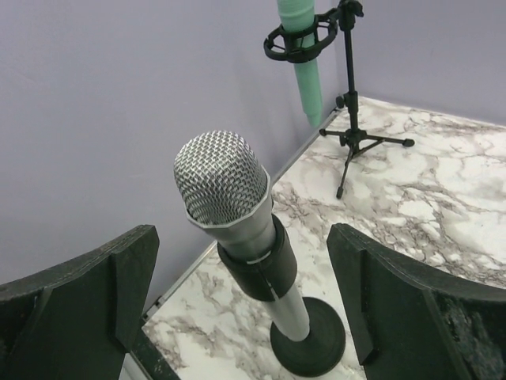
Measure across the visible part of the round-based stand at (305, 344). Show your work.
Physical span ≈ 10.8 cm
Edges: (281, 364), (339, 316)
Apparent span = √((339 - 281)² + (364 - 316)²) = 75 px
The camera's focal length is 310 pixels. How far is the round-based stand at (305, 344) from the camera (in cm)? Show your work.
Depth = focal length · physical span / apparent span = 310 · 10.8 / 75 = 44.6 cm
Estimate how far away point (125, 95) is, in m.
0.415
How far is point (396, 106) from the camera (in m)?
0.711
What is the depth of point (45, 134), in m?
0.363
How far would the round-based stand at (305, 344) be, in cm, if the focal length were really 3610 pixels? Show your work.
Depth = focal length · physical span / apparent span = 3610 · 10.8 / 75 = 519.8 cm
